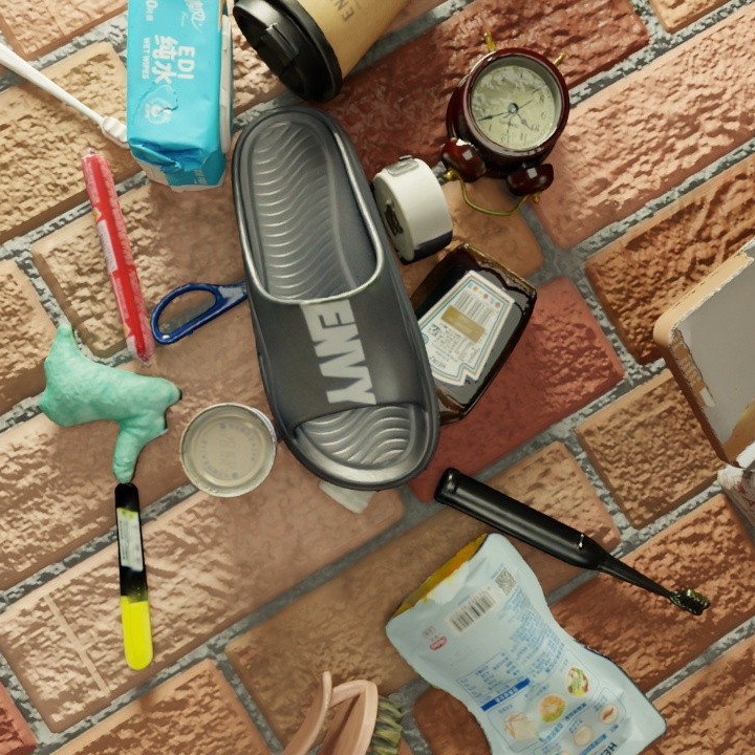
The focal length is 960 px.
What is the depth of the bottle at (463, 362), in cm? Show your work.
Endpoints: (497, 261), (348, 509)
Real size ≈ 19.9 cm
Apparent size = √((497 - 348)² + (509 - 261)²) = 289 px
Depth = focal length × real size / apparent size = 960 × 19.9 / 289 = 66.1 cm
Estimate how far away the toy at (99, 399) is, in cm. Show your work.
Endpoints: (43, 364), (166, 431)
Real size ≈ 9.3 cm
Apparent size = √((166 - 43)² + (431 - 364)²) = 140 px
Depth = focal length × real size / apparent size = 960 × 9.3 / 140 = 63.8 cm
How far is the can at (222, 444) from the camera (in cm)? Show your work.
Endpoints: (179, 449), (276, 449)
Real size ≈ 6.0 cm
Apparent size = 276 - 179 = 97 px
Depth = focal length × real size / apparent size = 960 × 6.0 / 97 = 59.4 cm
